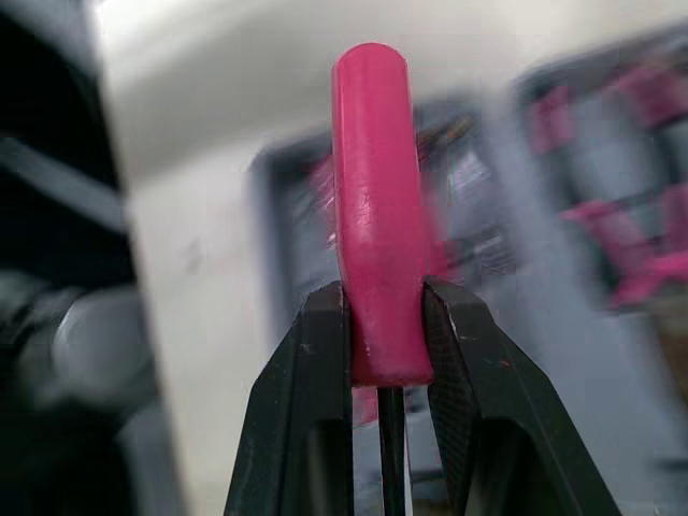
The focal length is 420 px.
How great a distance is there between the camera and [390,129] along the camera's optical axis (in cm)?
10.0

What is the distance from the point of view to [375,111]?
0.329ft

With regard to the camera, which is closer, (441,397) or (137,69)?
(441,397)

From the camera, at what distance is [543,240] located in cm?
18.0

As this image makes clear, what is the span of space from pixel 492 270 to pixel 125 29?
0.985ft

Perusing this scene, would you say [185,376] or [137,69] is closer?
[185,376]

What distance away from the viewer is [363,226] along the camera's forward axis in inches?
3.64

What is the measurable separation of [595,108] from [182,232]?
22.2 cm

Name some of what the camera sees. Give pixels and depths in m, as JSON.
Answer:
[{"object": "pink-handled screwdriver", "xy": [371, 184], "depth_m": 0.095}]

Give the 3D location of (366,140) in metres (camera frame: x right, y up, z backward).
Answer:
(0.004, 0.028, -0.098)

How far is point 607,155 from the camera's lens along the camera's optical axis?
0.607 feet

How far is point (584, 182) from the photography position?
0.184 metres

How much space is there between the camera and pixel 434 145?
20.3 cm

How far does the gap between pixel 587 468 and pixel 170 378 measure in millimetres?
212

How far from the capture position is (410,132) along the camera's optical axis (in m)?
0.104

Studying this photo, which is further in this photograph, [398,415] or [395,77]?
[395,77]

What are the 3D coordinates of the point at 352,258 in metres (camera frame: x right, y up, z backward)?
(0.001, 0.001, -0.092)
